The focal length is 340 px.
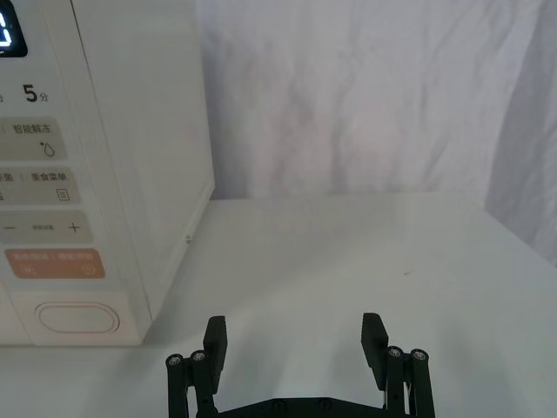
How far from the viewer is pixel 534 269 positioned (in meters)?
0.34

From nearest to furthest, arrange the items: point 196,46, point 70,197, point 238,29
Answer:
1. point 70,197
2. point 196,46
3. point 238,29

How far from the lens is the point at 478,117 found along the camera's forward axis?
518 millimetres

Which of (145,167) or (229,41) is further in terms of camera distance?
(229,41)

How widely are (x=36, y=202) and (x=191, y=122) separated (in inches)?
8.42

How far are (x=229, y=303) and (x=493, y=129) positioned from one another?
482 mm

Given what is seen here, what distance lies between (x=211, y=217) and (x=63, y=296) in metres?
0.26

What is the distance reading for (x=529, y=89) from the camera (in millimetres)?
502

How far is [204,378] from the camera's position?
0.14 meters

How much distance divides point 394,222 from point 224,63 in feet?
1.04

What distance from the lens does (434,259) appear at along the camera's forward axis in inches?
14.30

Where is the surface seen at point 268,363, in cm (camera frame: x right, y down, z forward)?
(-0.8, 10.9, 25.1)

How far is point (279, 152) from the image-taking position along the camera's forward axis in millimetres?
535

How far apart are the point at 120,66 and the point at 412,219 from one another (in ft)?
1.22

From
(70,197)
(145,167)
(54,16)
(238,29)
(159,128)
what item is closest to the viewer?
(54,16)

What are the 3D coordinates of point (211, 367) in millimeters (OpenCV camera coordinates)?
(-29, 66, 146)

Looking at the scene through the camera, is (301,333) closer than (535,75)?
Yes

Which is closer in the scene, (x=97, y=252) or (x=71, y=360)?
(x=97, y=252)

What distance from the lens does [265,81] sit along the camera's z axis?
48.9 centimetres

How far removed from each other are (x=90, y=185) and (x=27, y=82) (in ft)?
0.19

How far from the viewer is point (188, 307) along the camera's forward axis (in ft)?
1.01

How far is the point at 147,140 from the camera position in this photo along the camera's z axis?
0.26 metres

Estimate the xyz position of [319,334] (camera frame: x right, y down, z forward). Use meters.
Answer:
(0.032, 0.097, 0.275)
